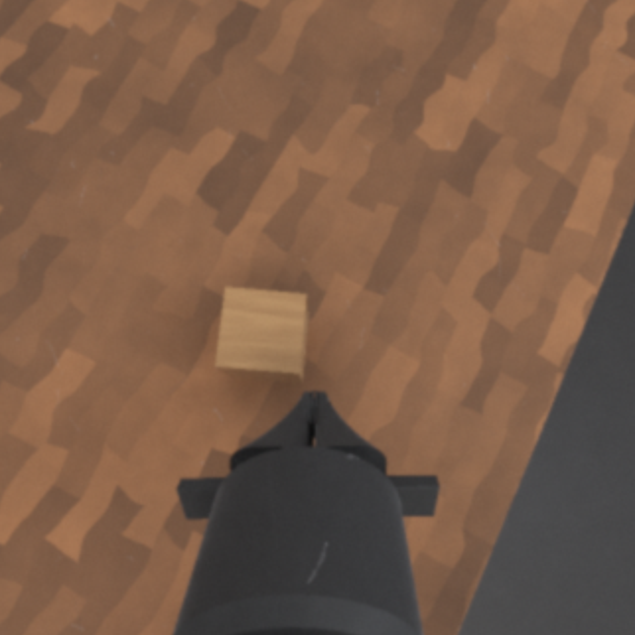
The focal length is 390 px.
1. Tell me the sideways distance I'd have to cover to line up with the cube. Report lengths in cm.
Left by 2.4 cm.
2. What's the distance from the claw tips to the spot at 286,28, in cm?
25.4 cm.
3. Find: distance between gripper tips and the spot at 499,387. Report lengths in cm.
11.2 cm.
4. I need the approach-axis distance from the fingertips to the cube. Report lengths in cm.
1.7 cm.
